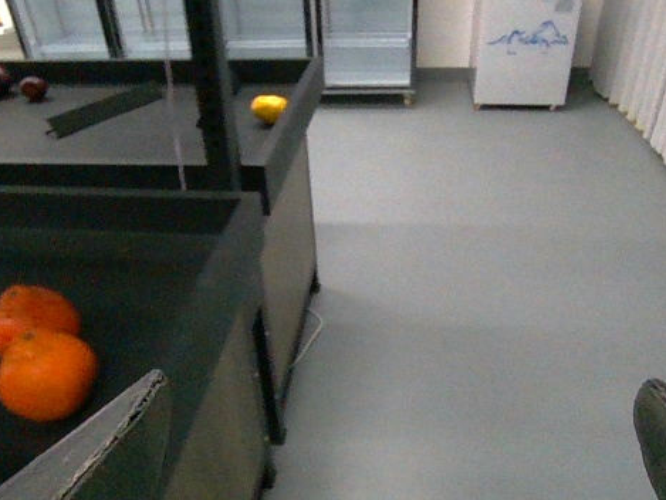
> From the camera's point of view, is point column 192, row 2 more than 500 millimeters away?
Yes
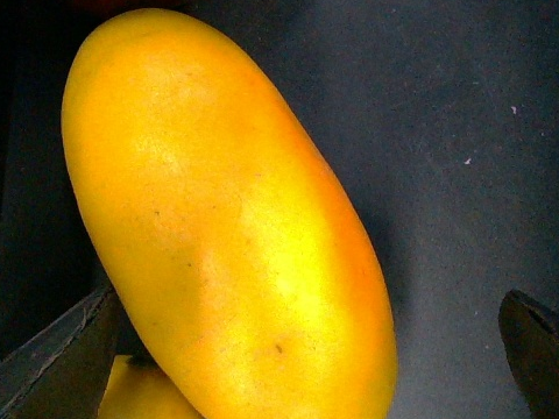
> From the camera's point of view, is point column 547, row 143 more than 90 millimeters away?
Yes
